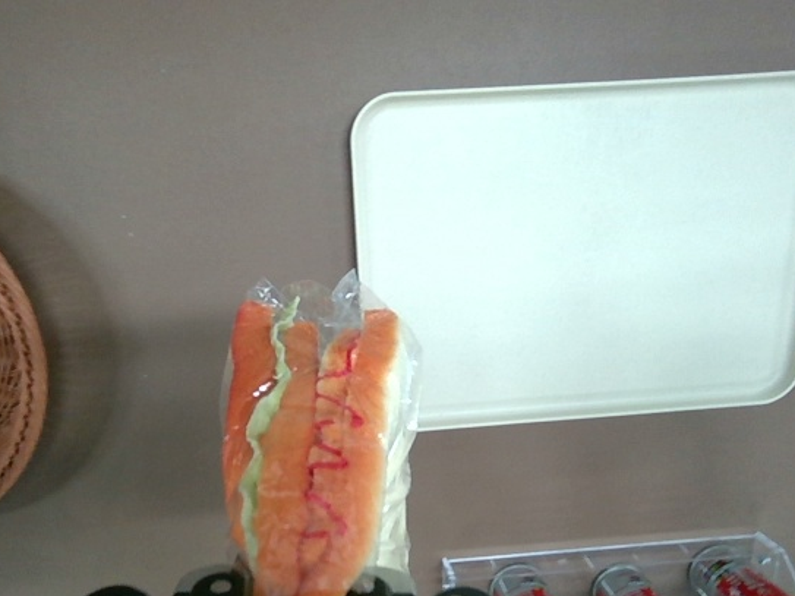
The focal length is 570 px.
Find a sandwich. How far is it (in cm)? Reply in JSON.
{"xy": [314, 454], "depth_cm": 12.7}
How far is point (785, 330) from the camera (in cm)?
48.5
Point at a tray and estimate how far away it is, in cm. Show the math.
Position in the image: (581, 248)
Edge pixels: (581, 85), (598, 416)
Apparent size = √((598 - 581)² + (416 - 85)²) = 331 px
Real size ≈ 26.8 cm
Depth = focal length × real size / apparent size = 570 × 26.8 / 331 = 46.2 cm
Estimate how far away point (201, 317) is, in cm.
45.9
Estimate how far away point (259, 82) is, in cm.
41.7
